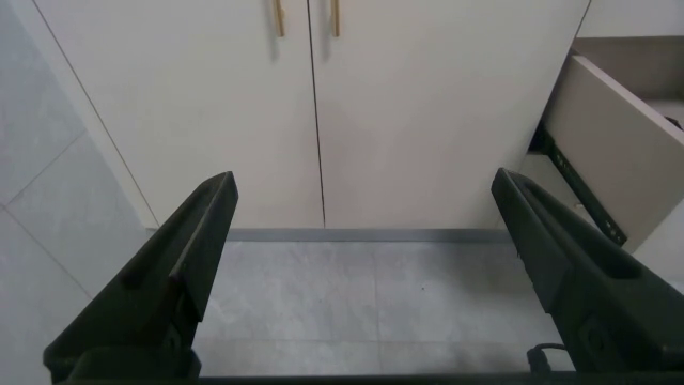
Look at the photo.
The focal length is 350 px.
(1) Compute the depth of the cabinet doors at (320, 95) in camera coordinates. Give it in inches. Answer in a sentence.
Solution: The range from the camera to the cabinet doors at (320, 95) is 24.0 in.
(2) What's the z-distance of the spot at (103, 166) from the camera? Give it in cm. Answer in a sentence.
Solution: From where the picture was taken, the spot at (103, 166) is about 69.5 cm away.
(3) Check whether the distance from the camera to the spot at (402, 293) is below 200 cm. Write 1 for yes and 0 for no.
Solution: 1
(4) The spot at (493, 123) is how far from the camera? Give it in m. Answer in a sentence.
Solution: The spot at (493, 123) appears at a camera distance of 0.647 m.
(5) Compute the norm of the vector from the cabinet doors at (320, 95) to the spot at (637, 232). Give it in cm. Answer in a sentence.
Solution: A straight line from the cabinet doors at (320, 95) to the spot at (637, 232) would be 50.6 cm long.
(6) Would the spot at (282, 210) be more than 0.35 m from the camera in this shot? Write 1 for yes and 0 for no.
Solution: 1
